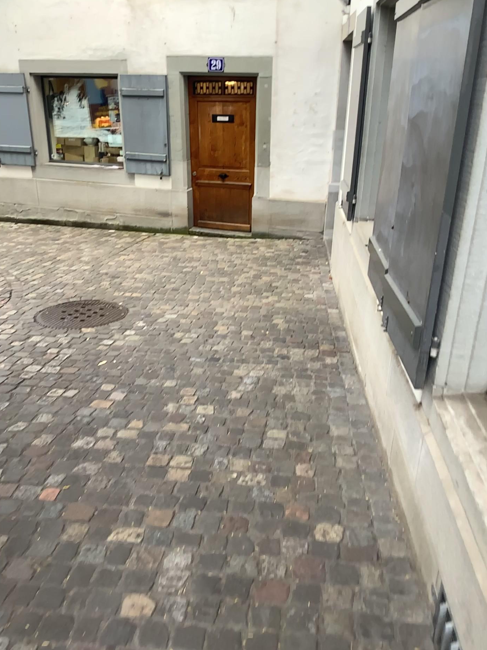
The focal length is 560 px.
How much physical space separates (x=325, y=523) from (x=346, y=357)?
1.64 metres

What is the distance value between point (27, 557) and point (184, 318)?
8.51 ft

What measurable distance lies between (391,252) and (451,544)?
1127 mm

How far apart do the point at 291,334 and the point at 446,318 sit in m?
2.27

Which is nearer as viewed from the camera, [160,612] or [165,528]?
[160,612]

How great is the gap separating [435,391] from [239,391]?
149cm

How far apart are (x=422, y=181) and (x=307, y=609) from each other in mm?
1441

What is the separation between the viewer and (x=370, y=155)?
410 cm

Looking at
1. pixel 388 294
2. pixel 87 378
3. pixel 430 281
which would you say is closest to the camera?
pixel 430 281

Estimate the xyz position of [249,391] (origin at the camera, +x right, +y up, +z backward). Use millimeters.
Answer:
(36, -378, -3169)

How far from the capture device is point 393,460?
224cm

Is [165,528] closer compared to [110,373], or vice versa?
[165,528]

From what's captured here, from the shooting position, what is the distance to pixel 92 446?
8.57 feet

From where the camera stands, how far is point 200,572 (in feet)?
6.06

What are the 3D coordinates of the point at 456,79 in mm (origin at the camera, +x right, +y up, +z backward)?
(605, 695, -1569)

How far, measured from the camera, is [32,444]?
8.66ft

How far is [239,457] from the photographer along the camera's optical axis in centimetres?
251

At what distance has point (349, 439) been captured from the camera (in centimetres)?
266

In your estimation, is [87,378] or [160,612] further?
[87,378]

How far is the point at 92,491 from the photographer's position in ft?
7.51

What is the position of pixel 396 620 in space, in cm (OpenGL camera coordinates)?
(45, -87, -166)

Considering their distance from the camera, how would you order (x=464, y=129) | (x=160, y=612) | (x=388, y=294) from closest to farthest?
(x=464, y=129), (x=160, y=612), (x=388, y=294)

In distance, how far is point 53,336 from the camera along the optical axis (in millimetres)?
4031
